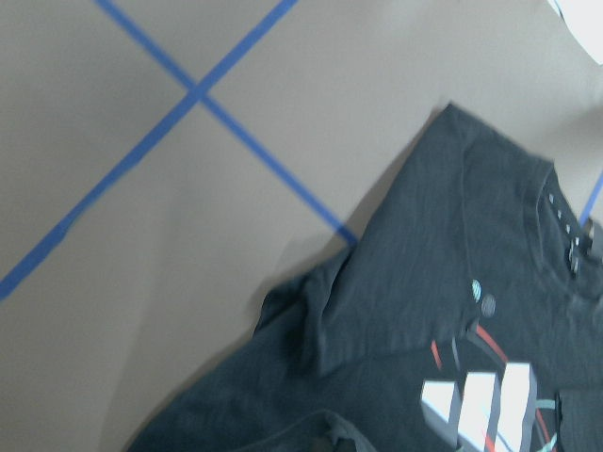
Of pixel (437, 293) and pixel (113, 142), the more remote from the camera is pixel (437, 293).
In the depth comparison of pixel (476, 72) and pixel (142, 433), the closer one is pixel (142, 433).
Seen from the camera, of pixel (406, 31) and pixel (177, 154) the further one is pixel (406, 31).
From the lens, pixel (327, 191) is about 38.1 centimetres away.
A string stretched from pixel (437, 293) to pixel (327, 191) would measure 13.8 centimetres.
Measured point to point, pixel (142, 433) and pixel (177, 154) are 20.1 centimetres apart.
